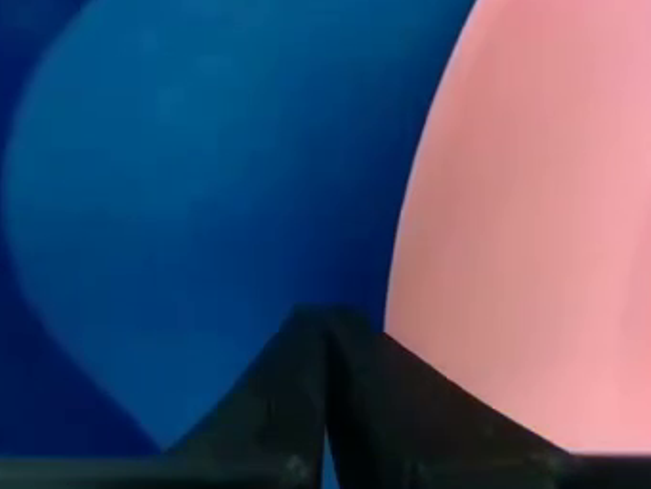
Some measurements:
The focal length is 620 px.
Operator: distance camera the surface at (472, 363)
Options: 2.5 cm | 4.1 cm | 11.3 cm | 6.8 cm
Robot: 11.3 cm
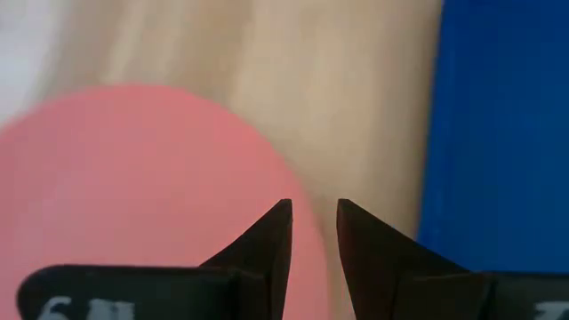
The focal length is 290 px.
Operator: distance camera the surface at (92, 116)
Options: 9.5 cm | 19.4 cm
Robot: 19.4 cm
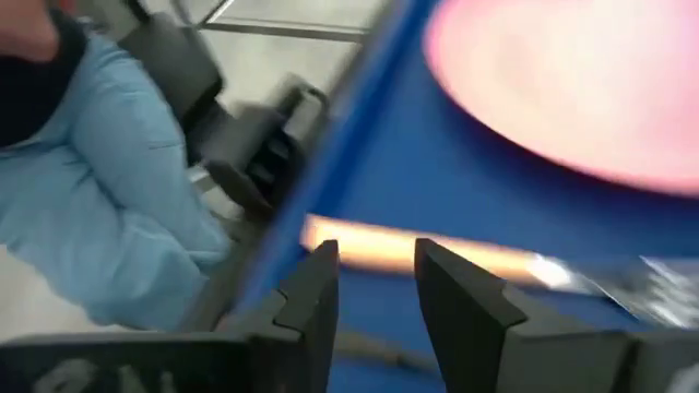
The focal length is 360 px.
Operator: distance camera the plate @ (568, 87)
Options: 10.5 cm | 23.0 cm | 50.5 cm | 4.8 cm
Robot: 23.0 cm
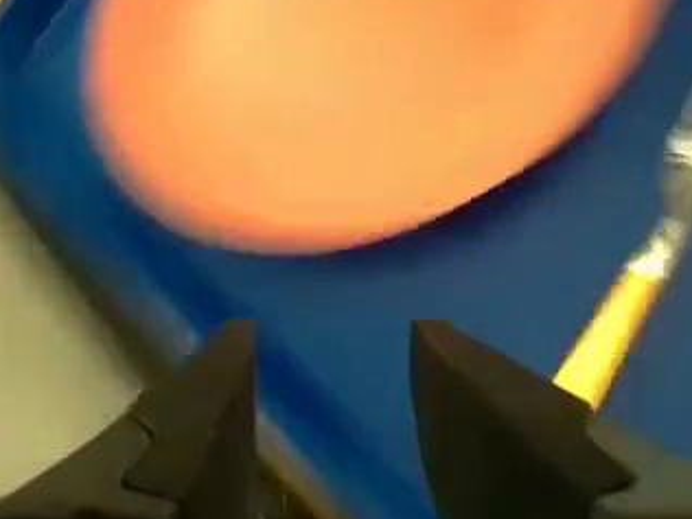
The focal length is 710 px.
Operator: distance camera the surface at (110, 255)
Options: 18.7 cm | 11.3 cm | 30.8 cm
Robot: 30.8 cm
